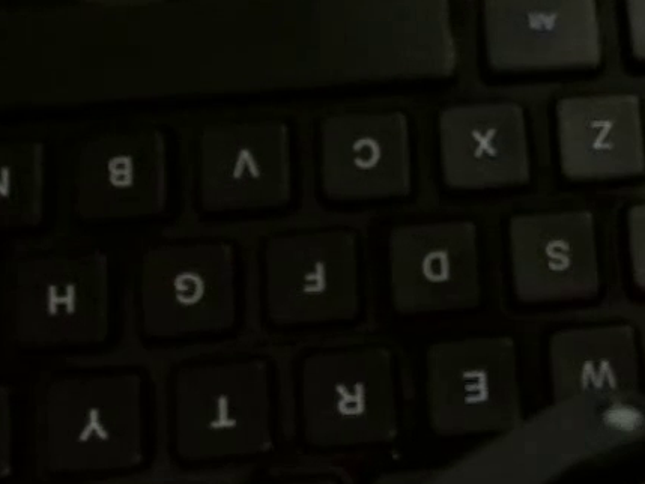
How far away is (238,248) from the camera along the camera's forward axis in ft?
0.590

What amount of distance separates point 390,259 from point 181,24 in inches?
2.03

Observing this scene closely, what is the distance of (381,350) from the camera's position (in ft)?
0.563

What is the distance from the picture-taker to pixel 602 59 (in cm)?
17.4

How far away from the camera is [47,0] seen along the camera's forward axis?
0.194m

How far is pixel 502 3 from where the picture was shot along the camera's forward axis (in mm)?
178

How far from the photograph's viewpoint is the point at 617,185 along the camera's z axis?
172 mm

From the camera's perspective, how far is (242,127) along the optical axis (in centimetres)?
18.2

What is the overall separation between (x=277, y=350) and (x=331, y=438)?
0.016 meters

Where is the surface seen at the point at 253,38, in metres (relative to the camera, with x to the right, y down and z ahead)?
(-0.011, -0.033, 0.184)

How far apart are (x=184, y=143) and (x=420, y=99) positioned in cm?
3.8

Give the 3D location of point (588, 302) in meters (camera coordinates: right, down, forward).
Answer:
(0.041, 0.010, 0.168)

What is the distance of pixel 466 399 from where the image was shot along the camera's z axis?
0.168 meters

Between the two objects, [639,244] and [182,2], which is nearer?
[639,244]

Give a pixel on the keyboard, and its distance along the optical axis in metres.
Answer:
(245, 226), 0.181 metres
